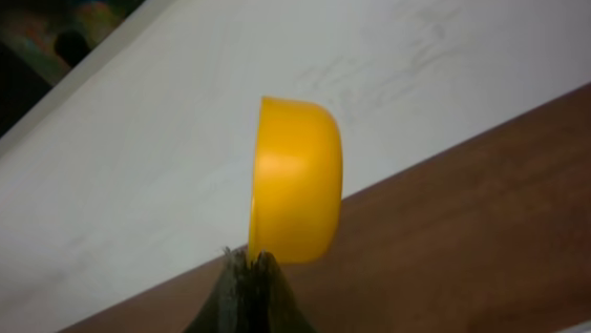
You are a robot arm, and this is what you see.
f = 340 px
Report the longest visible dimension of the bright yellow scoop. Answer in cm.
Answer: 5.4 centimetres
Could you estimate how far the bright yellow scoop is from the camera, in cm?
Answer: 10.6 centimetres
